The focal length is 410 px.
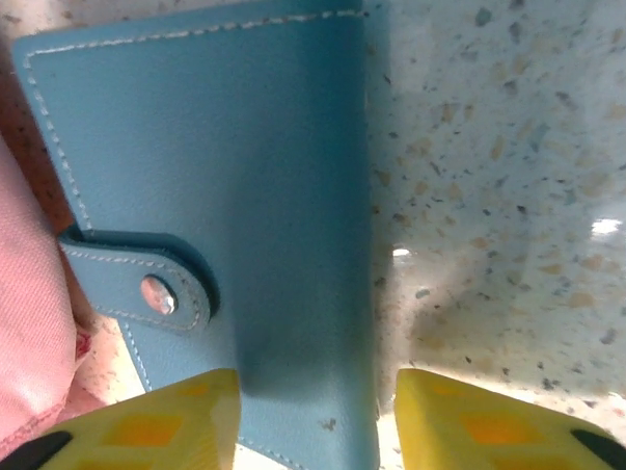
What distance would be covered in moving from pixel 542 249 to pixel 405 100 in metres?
0.04

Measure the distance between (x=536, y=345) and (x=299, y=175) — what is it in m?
0.06

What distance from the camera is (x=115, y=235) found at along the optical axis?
9.2 centimetres

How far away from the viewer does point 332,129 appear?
6.3 centimetres

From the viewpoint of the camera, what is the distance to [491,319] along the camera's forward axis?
86 mm

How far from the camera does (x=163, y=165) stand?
0.252 feet

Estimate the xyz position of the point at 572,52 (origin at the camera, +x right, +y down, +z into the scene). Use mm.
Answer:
(39, -27, 61)

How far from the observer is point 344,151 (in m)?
0.07

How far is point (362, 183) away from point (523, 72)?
0.03 m

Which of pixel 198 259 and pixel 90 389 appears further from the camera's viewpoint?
pixel 90 389

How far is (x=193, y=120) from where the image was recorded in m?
0.07

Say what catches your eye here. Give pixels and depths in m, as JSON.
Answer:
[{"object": "blue wallet", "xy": [216, 172], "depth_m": 0.073}]

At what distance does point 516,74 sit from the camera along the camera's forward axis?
2.54 inches

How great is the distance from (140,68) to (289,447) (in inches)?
3.72

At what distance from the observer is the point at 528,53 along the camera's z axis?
0.06 meters

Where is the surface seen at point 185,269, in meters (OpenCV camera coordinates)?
(-0.027, 0.007, 0.085)

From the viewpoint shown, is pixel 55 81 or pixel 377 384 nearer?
pixel 55 81

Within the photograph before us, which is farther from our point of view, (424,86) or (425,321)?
(425,321)
